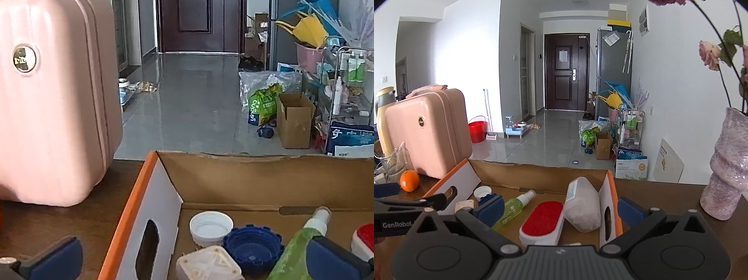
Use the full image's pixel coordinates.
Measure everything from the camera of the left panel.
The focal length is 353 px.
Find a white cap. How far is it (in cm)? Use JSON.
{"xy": [206, 226], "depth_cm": 32.7}
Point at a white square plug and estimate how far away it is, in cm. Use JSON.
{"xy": [211, 273], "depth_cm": 25.4}
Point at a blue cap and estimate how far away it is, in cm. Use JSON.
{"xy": [251, 249], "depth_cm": 29.8}
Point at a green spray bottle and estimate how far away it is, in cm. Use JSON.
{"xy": [291, 271], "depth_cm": 25.9}
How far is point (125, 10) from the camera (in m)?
3.612
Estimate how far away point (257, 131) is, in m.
2.415
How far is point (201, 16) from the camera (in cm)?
434.7
